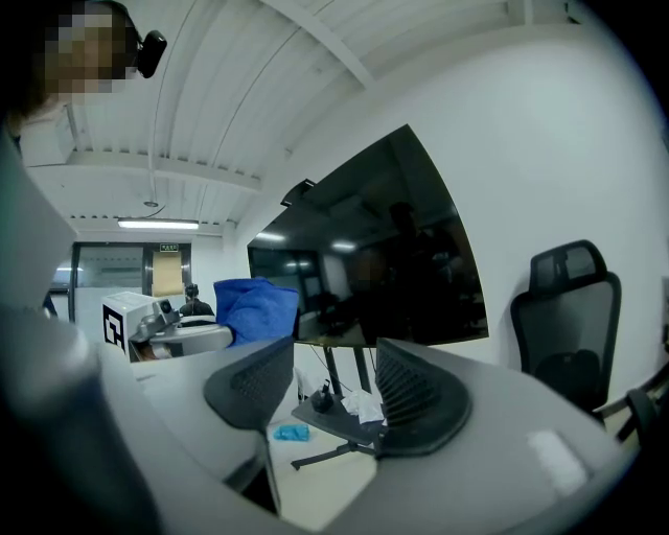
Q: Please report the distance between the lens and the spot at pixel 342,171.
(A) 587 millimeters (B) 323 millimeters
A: A
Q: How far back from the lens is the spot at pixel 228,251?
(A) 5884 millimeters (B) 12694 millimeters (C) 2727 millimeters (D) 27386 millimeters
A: C
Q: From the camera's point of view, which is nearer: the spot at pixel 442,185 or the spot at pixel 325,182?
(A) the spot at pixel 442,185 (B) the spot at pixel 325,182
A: A
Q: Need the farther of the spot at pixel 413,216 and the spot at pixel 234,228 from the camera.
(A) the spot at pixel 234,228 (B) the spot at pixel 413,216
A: A
